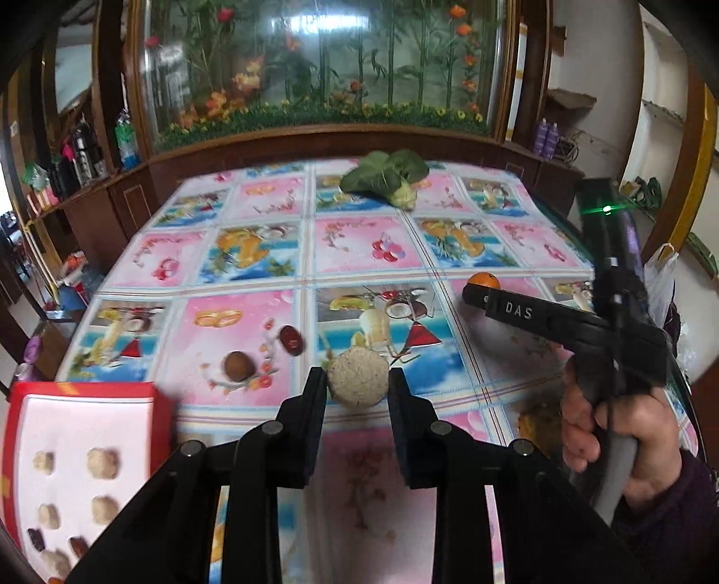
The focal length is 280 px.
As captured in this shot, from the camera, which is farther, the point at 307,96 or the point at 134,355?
the point at 307,96

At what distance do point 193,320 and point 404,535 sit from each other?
0.261m

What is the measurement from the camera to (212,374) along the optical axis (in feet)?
0.676

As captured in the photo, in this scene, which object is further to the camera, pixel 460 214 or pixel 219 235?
pixel 460 214

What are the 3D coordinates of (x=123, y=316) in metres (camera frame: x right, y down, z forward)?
(-0.269, 0.015, 0.236)

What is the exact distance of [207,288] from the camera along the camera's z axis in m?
0.278

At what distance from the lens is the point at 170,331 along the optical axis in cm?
23.4

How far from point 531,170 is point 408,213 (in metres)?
1.226

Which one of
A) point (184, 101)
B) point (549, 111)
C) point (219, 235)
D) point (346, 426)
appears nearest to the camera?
point (346, 426)

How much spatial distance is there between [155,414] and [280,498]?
0.100m

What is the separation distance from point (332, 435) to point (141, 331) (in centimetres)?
22.5

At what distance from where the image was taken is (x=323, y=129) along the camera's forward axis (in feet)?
3.302

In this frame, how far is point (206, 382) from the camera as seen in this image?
20.1 cm

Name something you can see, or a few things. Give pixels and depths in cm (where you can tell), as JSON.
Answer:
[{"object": "red box", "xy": [85, 391]}, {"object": "rough tan fruit", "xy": [358, 378], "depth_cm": 11.0}, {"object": "table", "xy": [359, 251], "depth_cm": 32.8}]

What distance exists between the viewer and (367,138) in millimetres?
1065

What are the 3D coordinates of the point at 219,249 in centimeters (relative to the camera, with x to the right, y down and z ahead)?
(-18.2, -7.2, 33.0)

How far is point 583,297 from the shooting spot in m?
0.289

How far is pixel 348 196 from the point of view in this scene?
0.440m
